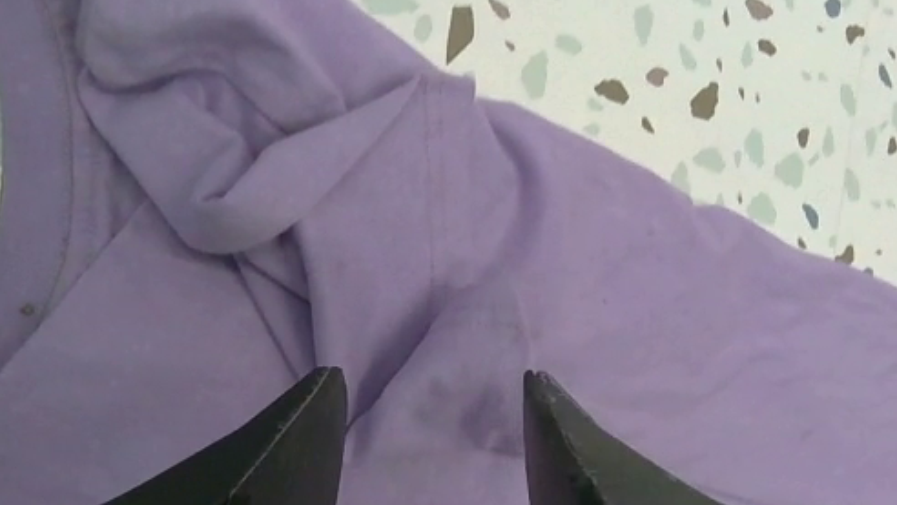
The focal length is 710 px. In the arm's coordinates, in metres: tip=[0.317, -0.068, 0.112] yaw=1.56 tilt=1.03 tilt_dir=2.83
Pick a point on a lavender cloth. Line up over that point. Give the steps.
Lavender cloth: at (254, 197)
Spot straight below the gripper: (300, 371)
Offset right in the image ~ -0.025 m
Offset up in the image ~ 0.051 m
Image right, in the arm's axes = (cos(yaw), sin(yaw)) = (cos(1.56), sin(1.56)) = (0.011, 1.000)
Image up, in the arm's axes = (-sin(yaw), cos(yaw)) = (-1.000, 0.011)
Move = offset right * image right + offset up * image up = -0.025 * (0.011, 1.000) + 0.051 * (-1.000, 0.011) = (-0.051, -0.024) m
New position = tip + move = (0.317, -0.068) + (-0.051, -0.024) = (0.266, -0.092) m
Distance to move = sqrt((-0.051)**2 + (-0.024)**2) = 0.056 m
Lined up to begin with (within 0.02 m)? 0.056 >= 0.02, so no
